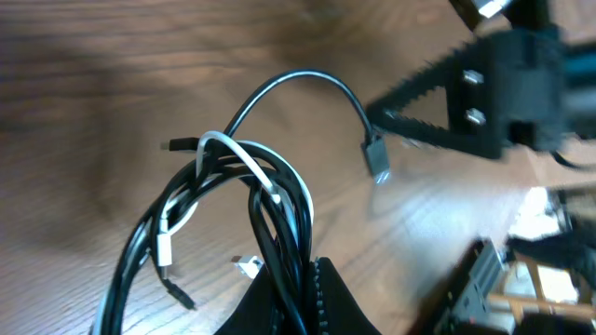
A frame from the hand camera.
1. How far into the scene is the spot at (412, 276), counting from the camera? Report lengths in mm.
413 millimetres
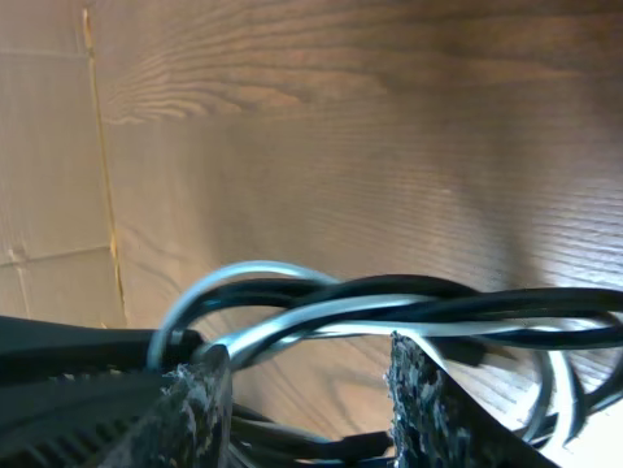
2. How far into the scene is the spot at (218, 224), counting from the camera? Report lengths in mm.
454 millimetres
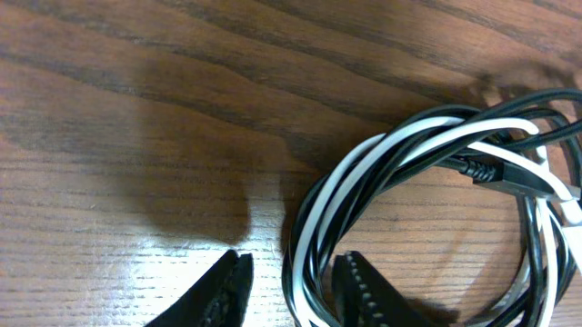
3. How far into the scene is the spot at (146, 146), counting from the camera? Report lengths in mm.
91 millimetres
